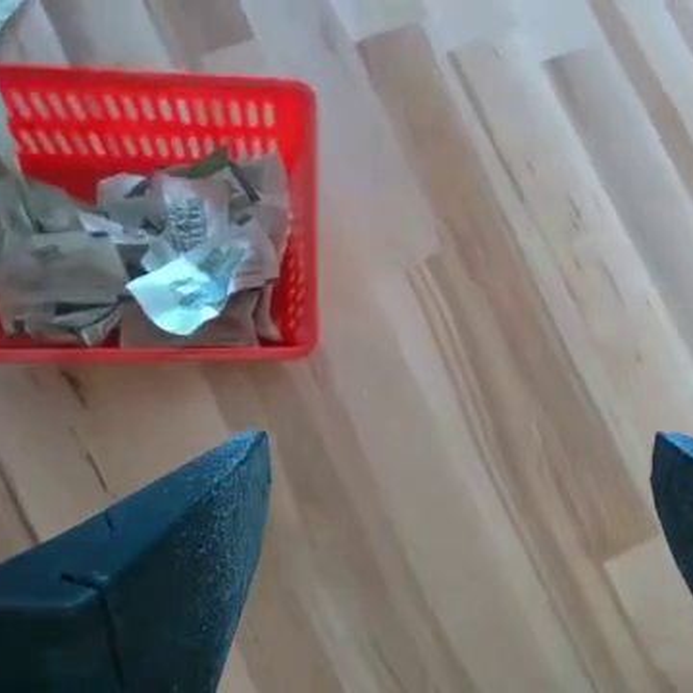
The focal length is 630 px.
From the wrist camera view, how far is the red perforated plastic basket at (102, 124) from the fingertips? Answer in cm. 23.8 cm
